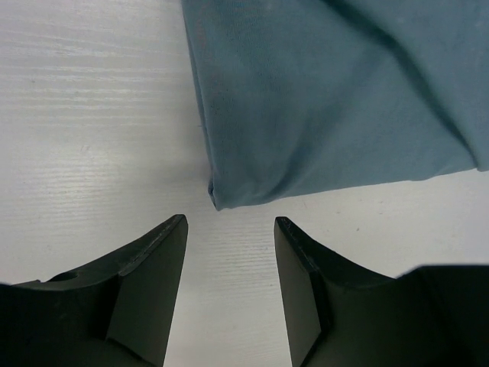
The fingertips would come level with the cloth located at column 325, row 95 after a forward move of 6.4 cm.
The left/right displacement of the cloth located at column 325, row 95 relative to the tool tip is 5.2 cm to the right.
